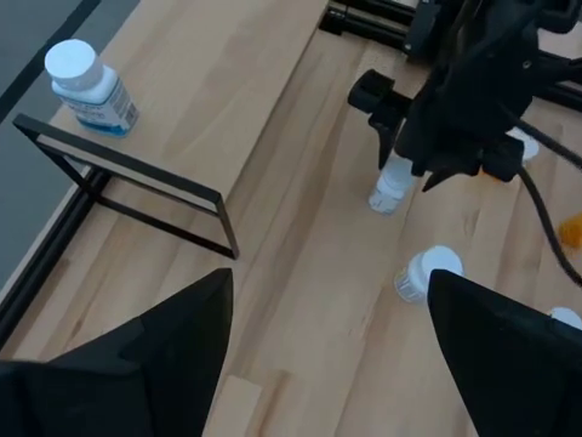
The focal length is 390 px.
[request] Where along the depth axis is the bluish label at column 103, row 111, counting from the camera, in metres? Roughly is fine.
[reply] Around 0.35m.
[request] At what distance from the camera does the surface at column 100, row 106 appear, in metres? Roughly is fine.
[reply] Around 0.34m.
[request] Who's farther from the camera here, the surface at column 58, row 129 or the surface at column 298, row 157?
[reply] The surface at column 298, row 157.
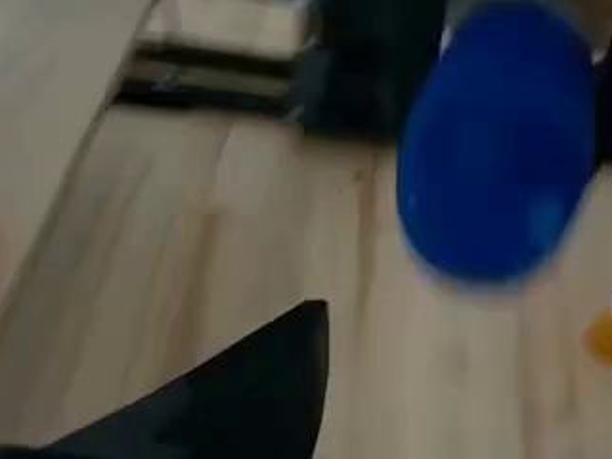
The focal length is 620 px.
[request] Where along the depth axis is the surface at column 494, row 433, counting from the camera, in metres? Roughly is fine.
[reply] Around 0.46m.
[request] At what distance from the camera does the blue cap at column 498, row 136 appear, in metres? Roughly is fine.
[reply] Around 0.13m.
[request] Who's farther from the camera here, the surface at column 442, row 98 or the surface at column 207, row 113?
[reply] The surface at column 207, row 113.
